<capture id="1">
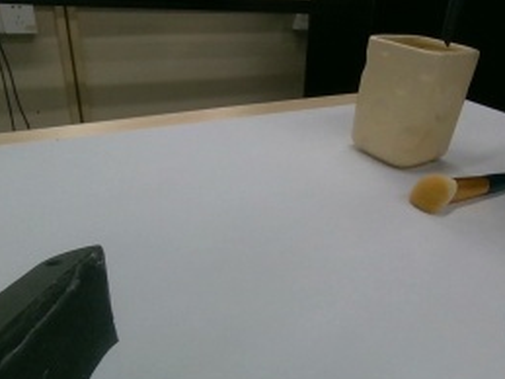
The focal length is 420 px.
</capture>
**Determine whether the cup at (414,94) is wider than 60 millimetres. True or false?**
true

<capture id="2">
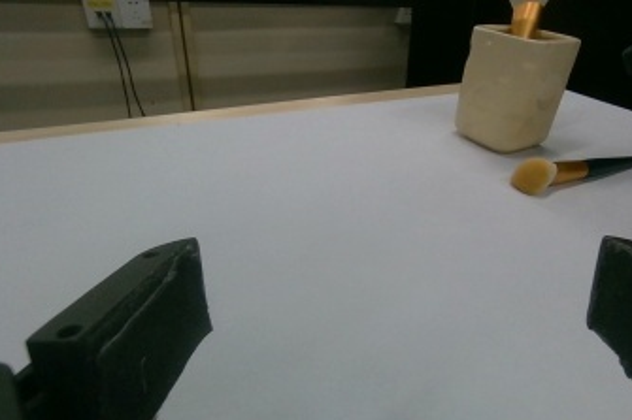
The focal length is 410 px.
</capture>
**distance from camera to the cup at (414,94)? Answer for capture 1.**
Measured from the camera, the cup at (414,94) is 372 millimetres away.

